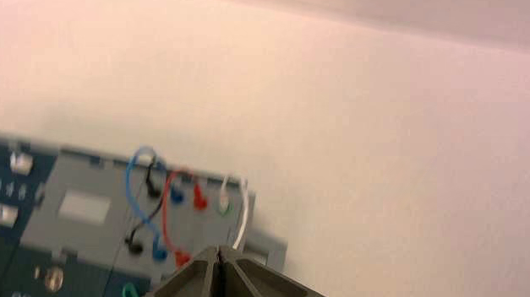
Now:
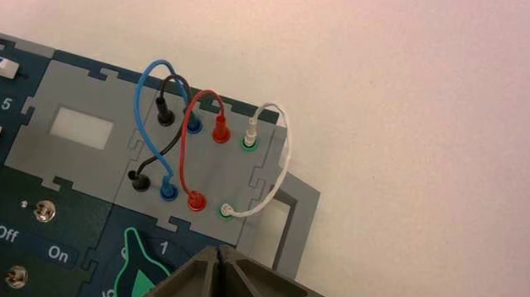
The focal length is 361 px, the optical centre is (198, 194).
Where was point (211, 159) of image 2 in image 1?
[193, 224]
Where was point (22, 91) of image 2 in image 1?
[35, 179]
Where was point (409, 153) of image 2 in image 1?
[366, 207]
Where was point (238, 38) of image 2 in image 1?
[212, 125]
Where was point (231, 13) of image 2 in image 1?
[205, 107]
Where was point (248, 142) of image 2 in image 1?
[223, 208]
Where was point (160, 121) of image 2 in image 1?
[149, 195]
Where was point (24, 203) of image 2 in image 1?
[36, 275]
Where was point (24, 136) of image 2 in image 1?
[37, 216]
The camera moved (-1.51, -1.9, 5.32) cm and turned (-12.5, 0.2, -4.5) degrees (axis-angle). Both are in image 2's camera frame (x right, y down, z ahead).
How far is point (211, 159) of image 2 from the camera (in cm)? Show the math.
In image 1: (193, 224)
Lens distortion: small
Corrected for the turn = (193, 224) rotated by (12.5, -0.2, 4.5) degrees = (192, 144)
Disparity in x = 192 − 211 = -19 px
Pixels from centre = 192 − 198 = -6 px
Depth = (focal length × move right − pixels from centre × move ahead) ÷ disparity = (361 × (-1.51) − (-6) × 5.32) ÷ (-19) = (-545.11 − (-31.92)) ÷ (-19) = -513.19 ÷ (-19) = 27.0 cm
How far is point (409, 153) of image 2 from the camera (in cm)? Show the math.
In image 1: (366, 207)
Lens distortion: small
Corrected for the turn = (366, 207) rotated by (12.5, -0.2, 4.5) degrees = (368, 141)
Disparity in x = 368 − 409 = -41 px
Pixels from centre = 368 − 198 = 170 px
Depth = (focal length × move right − pixels from centre × move ahead) ÷ disparity = (361 × (-1.51) − 170 × 5.32) ÷ (-41) = (-545.11 − 904.4) ÷ (-41) = -1449.51 ÷ (-41) = 35.4 cm
